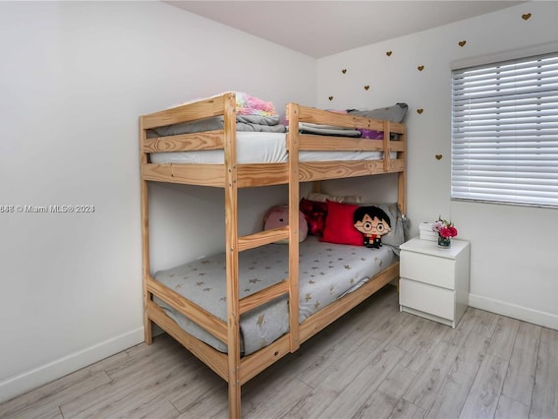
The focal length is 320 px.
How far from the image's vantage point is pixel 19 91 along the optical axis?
5.43ft

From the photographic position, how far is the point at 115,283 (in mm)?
2076

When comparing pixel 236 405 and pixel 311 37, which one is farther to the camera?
pixel 311 37

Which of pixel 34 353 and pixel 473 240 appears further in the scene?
pixel 473 240

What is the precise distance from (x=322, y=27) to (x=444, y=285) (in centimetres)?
225

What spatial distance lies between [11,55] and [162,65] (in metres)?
0.82

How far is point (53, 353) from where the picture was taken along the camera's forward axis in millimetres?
1841

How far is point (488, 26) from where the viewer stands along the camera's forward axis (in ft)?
7.85

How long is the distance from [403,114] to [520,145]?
0.90m

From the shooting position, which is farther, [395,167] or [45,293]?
[395,167]

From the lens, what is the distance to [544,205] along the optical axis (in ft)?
7.46

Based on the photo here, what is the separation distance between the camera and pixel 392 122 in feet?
8.86

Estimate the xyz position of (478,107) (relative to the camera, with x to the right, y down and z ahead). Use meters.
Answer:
(1.59, -0.81, 2.52)

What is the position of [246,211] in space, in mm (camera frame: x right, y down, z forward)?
(-292, 21, 2859)

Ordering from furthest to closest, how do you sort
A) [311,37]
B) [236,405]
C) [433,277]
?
1. [311,37]
2. [433,277]
3. [236,405]

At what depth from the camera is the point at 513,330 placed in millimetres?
2270

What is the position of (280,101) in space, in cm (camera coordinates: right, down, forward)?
(2, -106, 314)

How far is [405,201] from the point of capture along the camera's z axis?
2.95m

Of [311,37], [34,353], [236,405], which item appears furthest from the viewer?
[311,37]

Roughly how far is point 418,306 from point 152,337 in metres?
1.97

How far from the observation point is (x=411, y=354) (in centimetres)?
201

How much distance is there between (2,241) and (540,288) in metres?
3.44

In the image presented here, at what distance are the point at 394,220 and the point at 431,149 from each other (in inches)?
27.4
